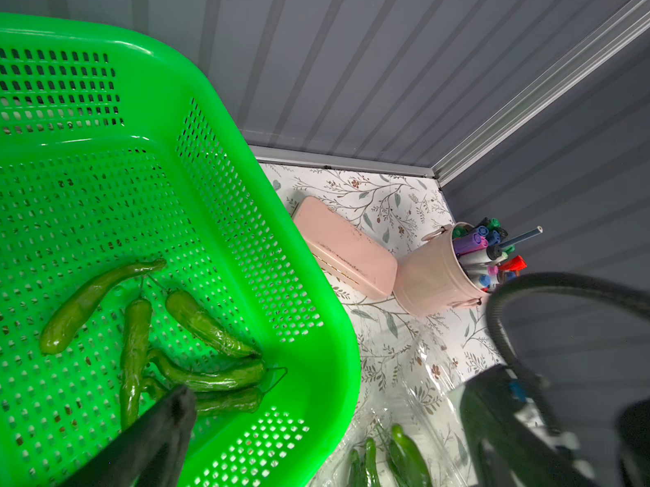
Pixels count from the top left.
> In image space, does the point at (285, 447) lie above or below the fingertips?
The point at (285, 447) appears below the fingertips in the picture.
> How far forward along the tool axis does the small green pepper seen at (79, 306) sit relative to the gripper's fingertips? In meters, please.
Roughly 0.11 m ahead of the tips.
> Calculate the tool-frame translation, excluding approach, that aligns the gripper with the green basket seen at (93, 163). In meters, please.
The in-plane displacement from the gripper axis to the green basket seen at (93, 163) amounts to 0.23 m left and 0.03 m up.
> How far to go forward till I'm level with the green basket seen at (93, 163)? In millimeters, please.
218 mm along the approach axis.
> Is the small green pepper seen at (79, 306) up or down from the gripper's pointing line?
To aim directly at the small green pepper seen at (79, 306), the end effector must shift, in its own frame, down.
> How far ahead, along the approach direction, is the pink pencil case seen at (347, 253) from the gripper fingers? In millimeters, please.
That'd be 251 mm.
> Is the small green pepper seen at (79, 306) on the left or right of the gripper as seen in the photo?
Left, judging by the image.
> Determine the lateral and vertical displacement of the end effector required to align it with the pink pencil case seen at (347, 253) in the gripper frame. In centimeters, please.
The sideways and vertical offset from the gripper's axis to the pink pencil case seen at (347, 253) is 3 cm right and 9 cm down.
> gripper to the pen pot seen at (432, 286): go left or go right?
The pen pot seen at (432, 286)? right.
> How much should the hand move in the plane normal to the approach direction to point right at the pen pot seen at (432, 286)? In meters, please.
The sideways and vertical offset from the gripper's axis to the pen pot seen at (432, 286) is 0.14 m right and 0.12 m down.
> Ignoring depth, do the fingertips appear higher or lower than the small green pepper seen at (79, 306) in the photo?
In the photo, the fingertips appear lower than the small green pepper seen at (79, 306).
